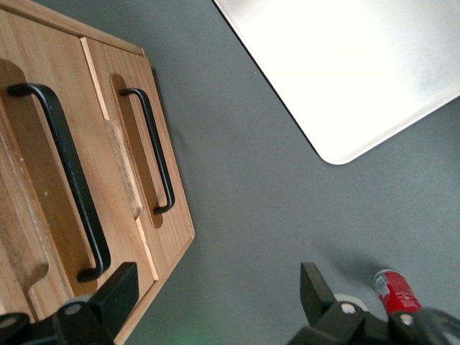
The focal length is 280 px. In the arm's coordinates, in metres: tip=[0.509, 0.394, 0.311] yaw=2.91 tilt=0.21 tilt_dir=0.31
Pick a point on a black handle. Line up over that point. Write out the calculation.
Black handle: pixel (48, 100)
Spot straight below the gripper: (262, 159)
Offset right in the image ≈ -0.139 m
Offset up in the image ≈ 0.096 m
Image right, in the arm's axes = (cos(yaw), sin(yaw)) = (cos(2.91), sin(2.91)) = (-0.973, 0.230)
Image up, in the arm's axes = (-sin(yaw), cos(yaw)) = (-0.230, -0.973)
Move = offset right · image right + offset up · image up = -0.139 · (-0.973, 0.230) + 0.096 · (-0.230, -0.973) = (0.113, -0.125) m
Goal = tip + move = (0.509, 0.394) + (0.113, -0.125) = (0.622, 0.269) m
Length of the move = √(0.113² + (-0.125)²) = 0.169 m
Lined up already (within 0.02 m)? 0.169 ≥ 0.02, so no
